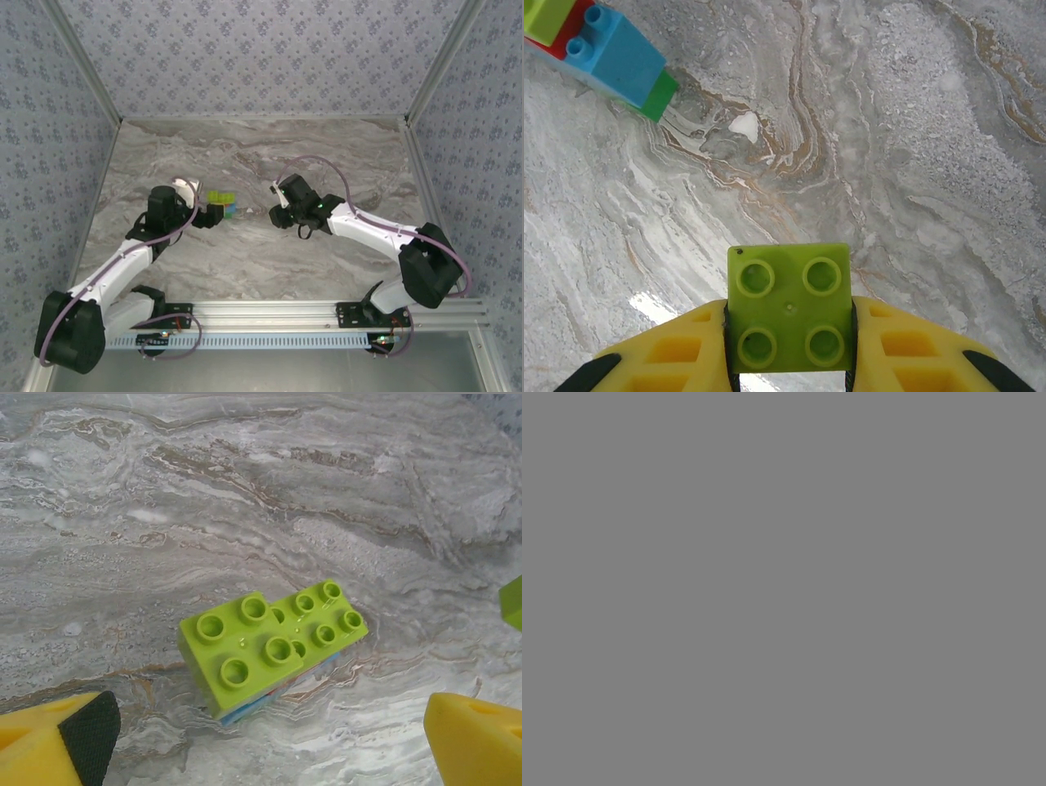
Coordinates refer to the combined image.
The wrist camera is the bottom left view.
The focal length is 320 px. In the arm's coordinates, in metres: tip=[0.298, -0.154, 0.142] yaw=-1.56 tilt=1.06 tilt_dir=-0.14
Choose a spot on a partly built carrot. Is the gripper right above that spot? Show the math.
Partly built carrot: pixel (273, 643)
Spot straight below the gripper: (216, 759)
Gap right in the picture ≈ 0.002 m
Gap up in the picture ≈ 0.022 m
Picture right, in the arm's axes = (cos(yaw), sin(yaw)) = (cos(-1.56), sin(-1.56)) = (0.011, -1.000)
Picture up, in the arm's axes = (-sin(yaw), cos(yaw)) = (1.000, 0.011)
Move = gap right × picture right + gap up × picture up = 0.002 × (0.011, -1.000) + 0.022 × (1.000, 0.011) = (0.022, -0.002) m
Goal = tip + move = (0.298, -0.154) + (0.022, -0.002) = (0.320, -0.156) m
Length of the move = √(0.022² + (-0.002)²) = 0.022 m
Lined up (within 0.02 m)? 0.022 ≥ 0.02, so no
